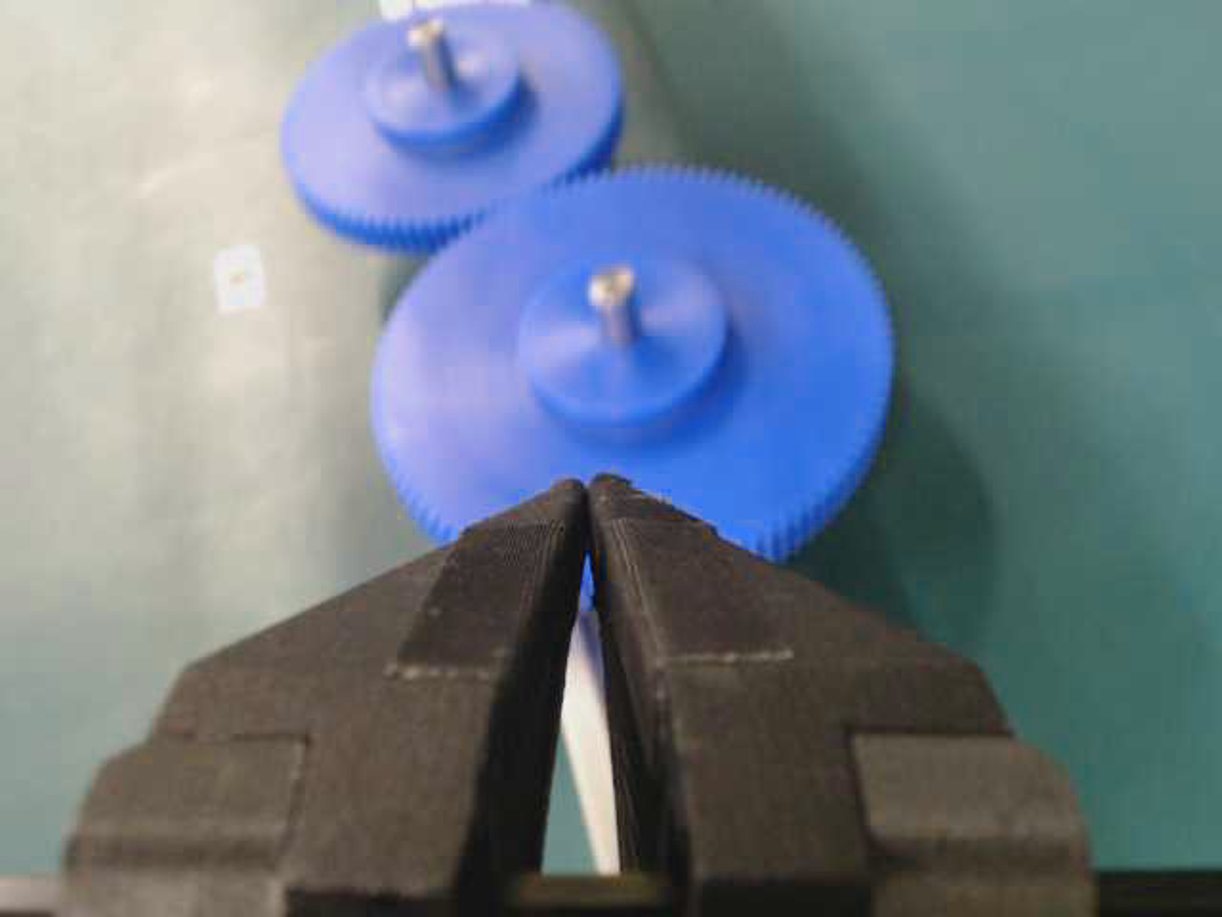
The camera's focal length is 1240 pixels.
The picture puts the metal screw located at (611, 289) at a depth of 331 mm.
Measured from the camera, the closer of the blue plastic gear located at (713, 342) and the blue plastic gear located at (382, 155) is the blue plastic gear located at (713, 342).
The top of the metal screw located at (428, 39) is 83 mm above the table.
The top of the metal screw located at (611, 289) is 81 mm above the table.
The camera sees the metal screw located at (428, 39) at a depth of 403 mm.
